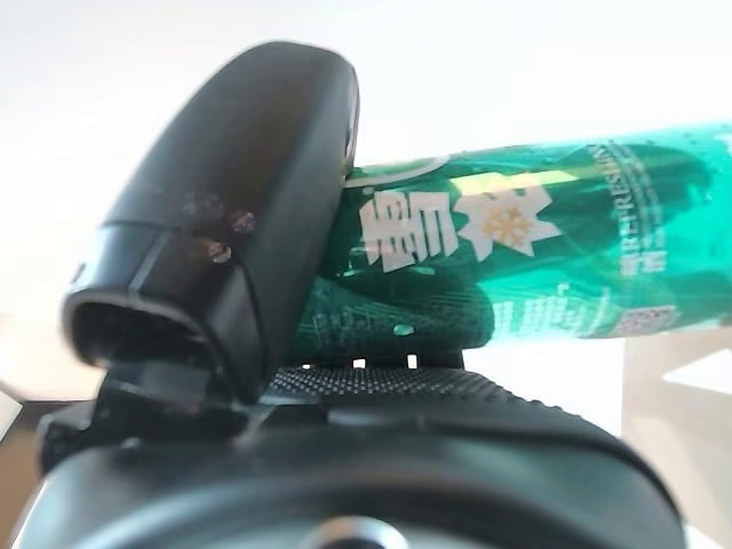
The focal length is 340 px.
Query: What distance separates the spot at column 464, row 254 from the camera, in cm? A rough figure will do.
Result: Around 8 centimetres
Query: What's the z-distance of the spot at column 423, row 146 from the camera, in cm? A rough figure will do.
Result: Around 28 centimetres
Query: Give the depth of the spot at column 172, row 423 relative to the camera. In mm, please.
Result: Around 54 millimetres
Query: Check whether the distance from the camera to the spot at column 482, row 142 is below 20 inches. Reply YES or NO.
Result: YES
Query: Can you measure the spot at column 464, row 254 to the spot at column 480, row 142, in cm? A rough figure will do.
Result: Around 24 centimetres
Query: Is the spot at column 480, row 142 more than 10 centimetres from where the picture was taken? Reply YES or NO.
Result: YES
